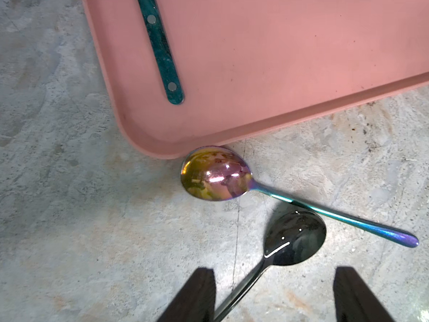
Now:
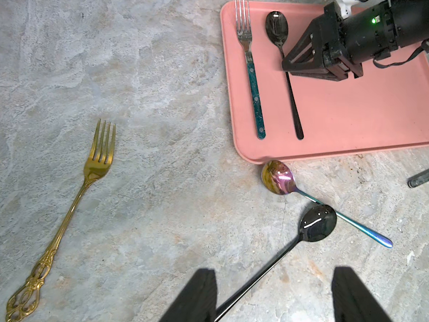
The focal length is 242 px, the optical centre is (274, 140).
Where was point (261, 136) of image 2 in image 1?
[176, 98]
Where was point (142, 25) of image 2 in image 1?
out of view
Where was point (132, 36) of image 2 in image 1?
out of view
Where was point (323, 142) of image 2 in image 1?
[300, 87]
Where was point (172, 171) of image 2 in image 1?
[19, 195]
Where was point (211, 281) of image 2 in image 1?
on the gripper
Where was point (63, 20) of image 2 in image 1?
out of view
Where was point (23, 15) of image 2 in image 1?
out of view
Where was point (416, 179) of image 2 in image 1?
out of view
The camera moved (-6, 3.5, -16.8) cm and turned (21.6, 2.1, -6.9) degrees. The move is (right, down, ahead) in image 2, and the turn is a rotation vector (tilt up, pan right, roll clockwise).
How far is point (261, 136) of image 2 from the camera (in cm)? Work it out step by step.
Same point in image 1: (176, 98)
Lens distortion: small
Corrected for the turn = (176, 98) rotated by (-21.6, -2.1, 6.9) degrees = (166, 178)
Disparity in x = 166 − 261 = -95 px
Pixels from centre = 166 − 274 = -108 px
Depth = (focal length × move right − pixels from centre × move ahead) / disparity = (242 × (-6) − (-108) × (-16.8)) / (-95) = (-1452 − 1814.4) / (-95) = -3266.4 / (-95) = 34.4 cm
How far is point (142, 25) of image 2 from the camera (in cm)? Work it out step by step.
Same point in image 1: out of view, so can't triangulate
Depth ≈ 36.5 cm
